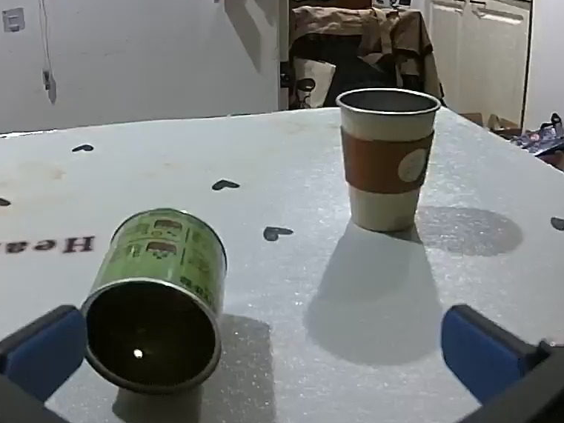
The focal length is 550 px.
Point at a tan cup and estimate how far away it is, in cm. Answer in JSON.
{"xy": [386, 122], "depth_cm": 40.1}
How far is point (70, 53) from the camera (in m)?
1.26
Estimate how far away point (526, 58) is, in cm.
193.1
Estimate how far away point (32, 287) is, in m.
0.37
